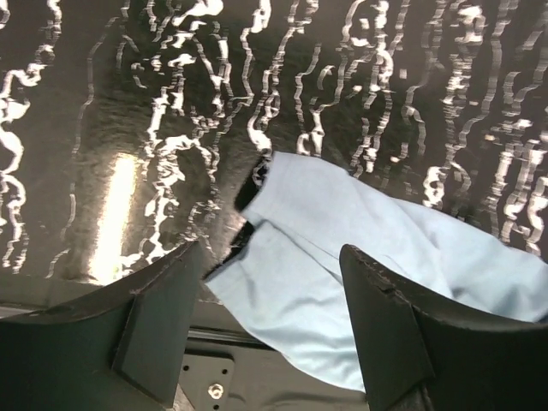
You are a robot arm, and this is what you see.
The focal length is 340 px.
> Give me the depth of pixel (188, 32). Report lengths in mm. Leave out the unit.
311
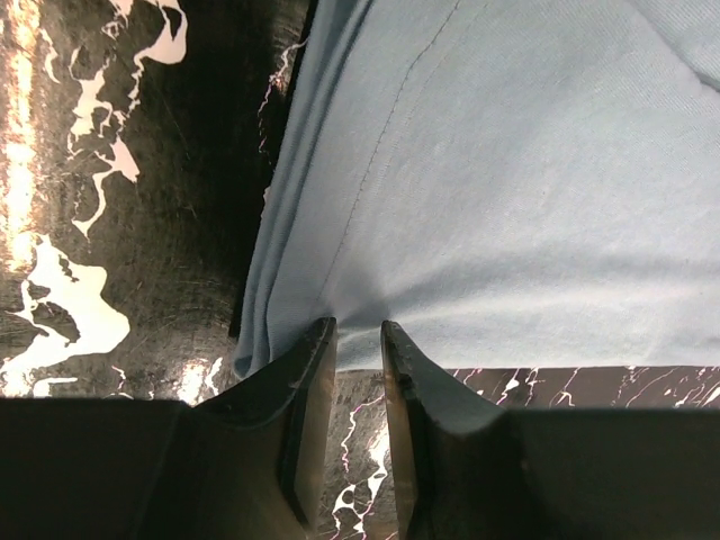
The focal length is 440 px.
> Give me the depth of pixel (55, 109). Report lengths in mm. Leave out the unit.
91
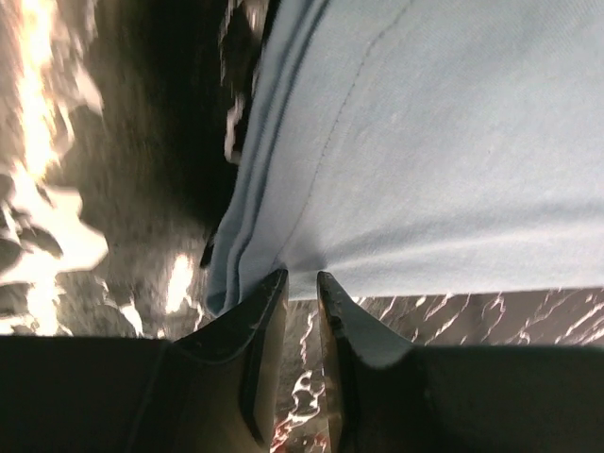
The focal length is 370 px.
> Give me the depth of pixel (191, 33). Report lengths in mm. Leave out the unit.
84
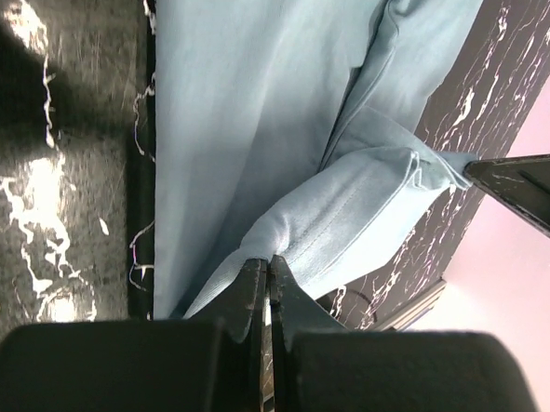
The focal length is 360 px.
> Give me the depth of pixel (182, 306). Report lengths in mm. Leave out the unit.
237
